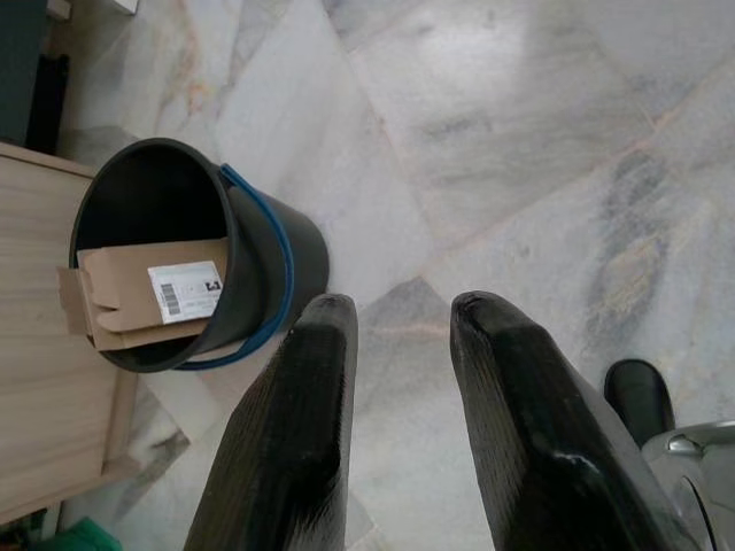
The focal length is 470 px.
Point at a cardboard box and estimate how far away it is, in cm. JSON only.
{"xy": [133, 295], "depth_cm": 61.9}
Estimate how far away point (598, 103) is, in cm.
63.3
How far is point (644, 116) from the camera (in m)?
0.608
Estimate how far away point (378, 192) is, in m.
0.761
